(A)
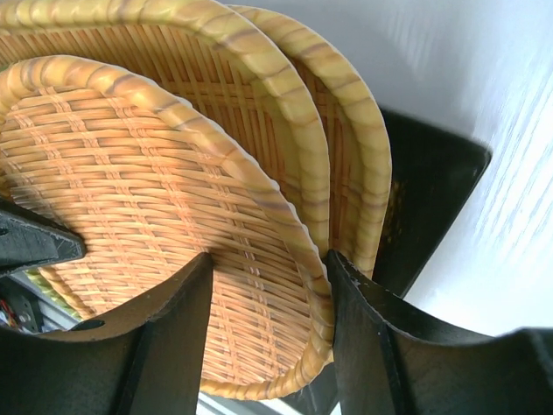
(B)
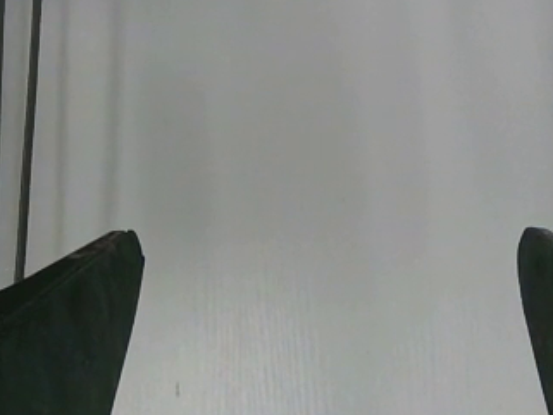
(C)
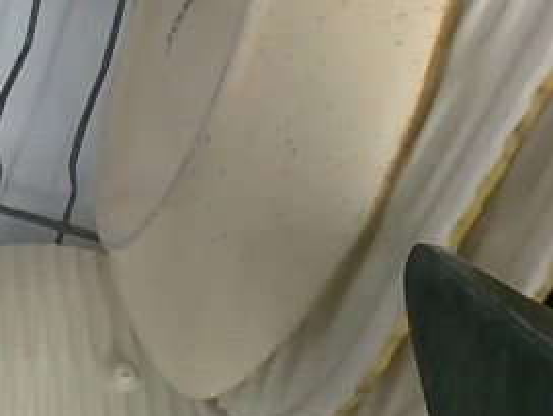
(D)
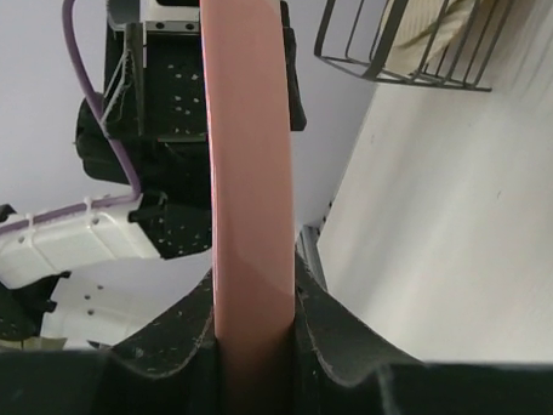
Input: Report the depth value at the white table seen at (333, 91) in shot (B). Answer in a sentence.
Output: Its depth is about 39.2 centimeters.
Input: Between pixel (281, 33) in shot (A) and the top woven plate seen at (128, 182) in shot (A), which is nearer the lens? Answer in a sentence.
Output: The nearer one is pixel (281, 33) in shot (A).
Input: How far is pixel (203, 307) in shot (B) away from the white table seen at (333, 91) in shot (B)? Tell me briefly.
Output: Best guess: 14.4 centimeters.
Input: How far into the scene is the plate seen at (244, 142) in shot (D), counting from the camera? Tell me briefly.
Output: About 8.2 centimeters from the camera.
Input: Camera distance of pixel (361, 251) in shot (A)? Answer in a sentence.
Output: It's 14.1 centimeters away.
